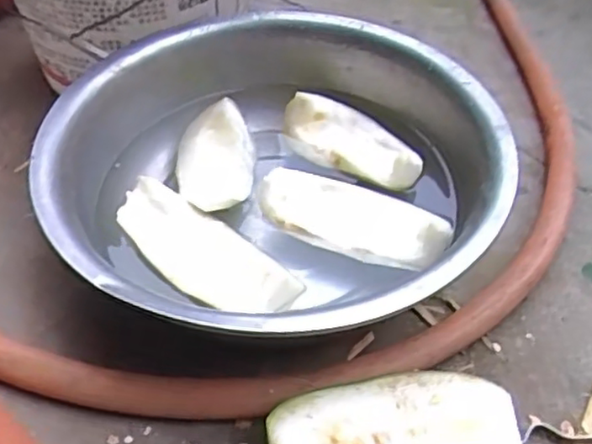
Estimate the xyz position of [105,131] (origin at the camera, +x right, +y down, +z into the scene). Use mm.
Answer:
(-155, -73, 528)

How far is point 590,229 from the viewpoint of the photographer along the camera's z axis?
54.0 centimetres

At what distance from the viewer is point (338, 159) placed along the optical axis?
536mm

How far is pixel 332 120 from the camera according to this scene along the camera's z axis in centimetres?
56.3

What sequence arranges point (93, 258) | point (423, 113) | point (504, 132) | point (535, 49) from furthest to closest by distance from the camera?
1. point (535, 49)
2. point (423, 113)
3. point (504, 132)
4. point (93, 258)

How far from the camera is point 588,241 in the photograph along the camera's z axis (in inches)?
20.82

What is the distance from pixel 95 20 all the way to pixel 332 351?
339 millimetres

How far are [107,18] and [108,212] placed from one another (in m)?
0.176

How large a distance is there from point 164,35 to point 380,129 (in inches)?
8.08

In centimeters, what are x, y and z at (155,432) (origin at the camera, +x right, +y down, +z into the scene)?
(-9.2, 13.8, 42.7)

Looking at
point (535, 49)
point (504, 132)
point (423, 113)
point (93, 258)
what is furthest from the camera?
point (535, 49)

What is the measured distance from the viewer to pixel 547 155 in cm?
60.2

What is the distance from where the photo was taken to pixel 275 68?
59.4cm

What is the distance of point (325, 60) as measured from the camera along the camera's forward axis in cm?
58.1

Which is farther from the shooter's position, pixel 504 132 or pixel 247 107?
pixel 247 107

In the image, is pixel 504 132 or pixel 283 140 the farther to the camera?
pixel 283 140

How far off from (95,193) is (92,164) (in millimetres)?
24

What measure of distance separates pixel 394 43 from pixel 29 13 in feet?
1.063

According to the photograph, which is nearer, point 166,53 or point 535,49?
point 166,53

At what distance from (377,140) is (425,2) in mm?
362

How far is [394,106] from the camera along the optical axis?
56.9 cm

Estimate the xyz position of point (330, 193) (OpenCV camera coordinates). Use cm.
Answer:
(2.7, -2.2, 50.7)

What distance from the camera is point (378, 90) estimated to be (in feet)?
1.867
